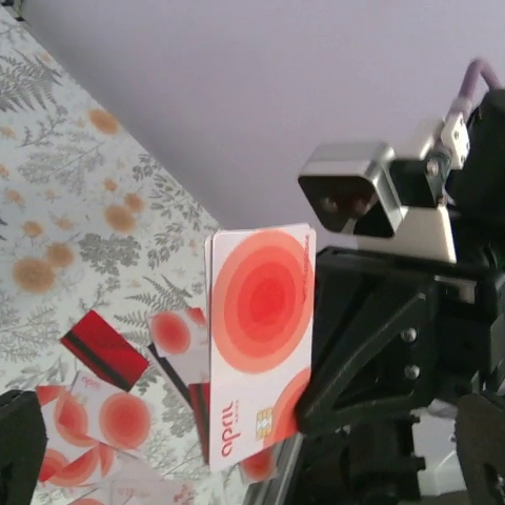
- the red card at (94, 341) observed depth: 46 cm
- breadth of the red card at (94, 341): 5 cm
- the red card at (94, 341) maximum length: 8 cm
